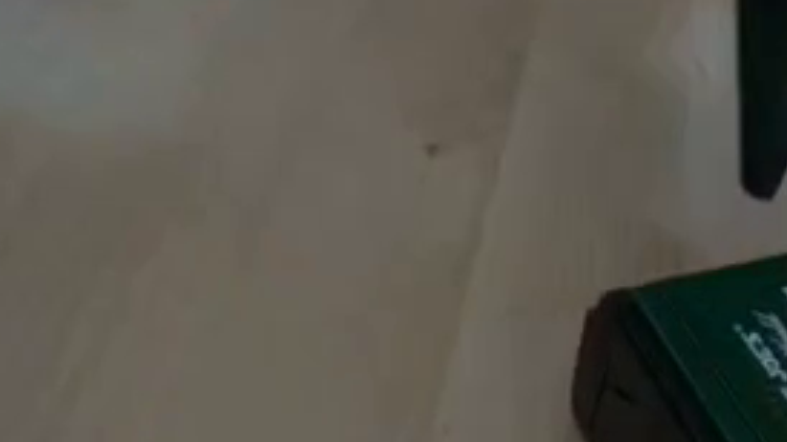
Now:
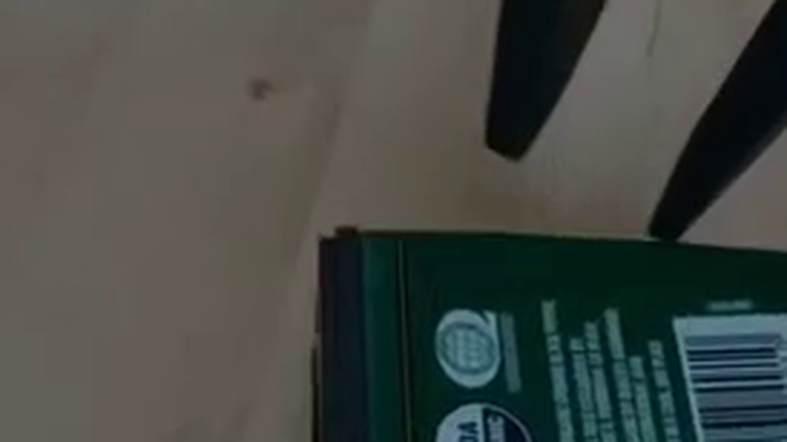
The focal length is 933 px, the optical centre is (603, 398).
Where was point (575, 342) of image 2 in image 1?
moved
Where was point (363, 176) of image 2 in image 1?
[530, 210]
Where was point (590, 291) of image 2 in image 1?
moved
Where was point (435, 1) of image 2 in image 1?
[577, 83]
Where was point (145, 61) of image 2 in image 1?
[350, 132]
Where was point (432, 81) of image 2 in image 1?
[580, 140]
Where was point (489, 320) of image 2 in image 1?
moved
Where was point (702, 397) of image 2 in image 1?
moved
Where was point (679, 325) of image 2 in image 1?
moved
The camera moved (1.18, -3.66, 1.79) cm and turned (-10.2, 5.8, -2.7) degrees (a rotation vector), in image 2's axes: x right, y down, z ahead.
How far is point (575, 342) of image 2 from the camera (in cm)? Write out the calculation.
Same point in image 1: it moved, so can't triangulate
Depth ≈ 13.5 cm
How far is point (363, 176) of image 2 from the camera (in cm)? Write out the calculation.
Same point in image 1: (530, 210)
Lens distortion: small
Without the rotation = (530, 210) rotated by (10.2, -5.8, 2.7) degrees = (441, 19)
Shift in y = 19 − 176 = -157 px
Pixels from centre = 19 − 398 = -379 px
Depth = (focal length × move down − pixels from centre × move ahead) / shift = (933 × (-3.66) − (-379) × 1.79) / (-157) = (-3414.78 − (-678.41)) / (-157) = -2736.37 / (-157) = 17.4 cm
